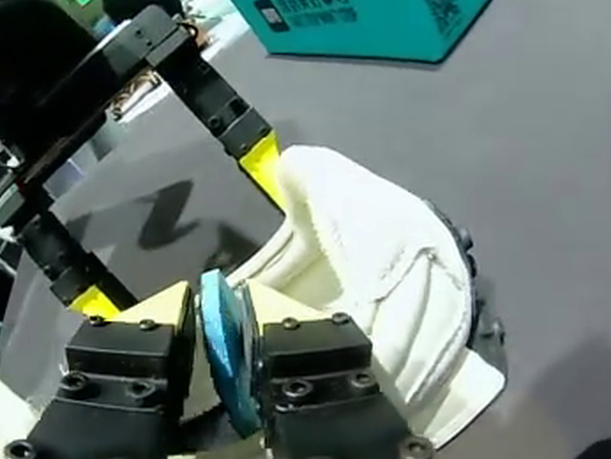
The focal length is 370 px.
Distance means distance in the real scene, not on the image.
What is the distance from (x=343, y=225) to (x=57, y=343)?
368 mm

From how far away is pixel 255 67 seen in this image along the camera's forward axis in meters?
0.57

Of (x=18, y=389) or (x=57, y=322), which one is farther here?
(x=57, y=322)

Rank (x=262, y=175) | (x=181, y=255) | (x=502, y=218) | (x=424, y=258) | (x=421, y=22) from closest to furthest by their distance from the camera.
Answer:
(x=424, y=258) < (x=262, y=175) < (x=502, y=218) < (x=421, y=22) < (x=181, y=255)

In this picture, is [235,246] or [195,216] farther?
[195,216]

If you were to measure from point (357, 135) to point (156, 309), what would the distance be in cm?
25.2

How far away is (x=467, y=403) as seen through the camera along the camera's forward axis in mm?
127

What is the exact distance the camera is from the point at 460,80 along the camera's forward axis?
0.27 metres

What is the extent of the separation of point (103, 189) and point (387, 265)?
62.1 cm

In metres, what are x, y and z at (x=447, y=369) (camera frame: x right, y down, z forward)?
(0.050, 0.049, 0.116)

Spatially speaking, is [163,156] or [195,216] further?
[163,156]

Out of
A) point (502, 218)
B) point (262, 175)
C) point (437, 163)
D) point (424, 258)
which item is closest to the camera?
point (424, 258)

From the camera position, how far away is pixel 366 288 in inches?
4.17

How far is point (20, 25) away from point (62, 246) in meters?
0.11

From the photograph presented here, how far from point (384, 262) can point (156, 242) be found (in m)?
0.31

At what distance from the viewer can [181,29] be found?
136 millimetres

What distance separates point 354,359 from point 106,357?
52 mm

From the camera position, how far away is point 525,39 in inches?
9.76

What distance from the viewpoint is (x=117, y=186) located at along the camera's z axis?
1.823ft

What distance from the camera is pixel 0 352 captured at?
0.37 metres

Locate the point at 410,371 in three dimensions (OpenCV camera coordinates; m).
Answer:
(0.033, 0.043, 0.104)

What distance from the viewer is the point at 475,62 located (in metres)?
0.27

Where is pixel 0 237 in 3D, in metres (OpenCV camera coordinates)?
(-1.586, 0.132, 1.520)
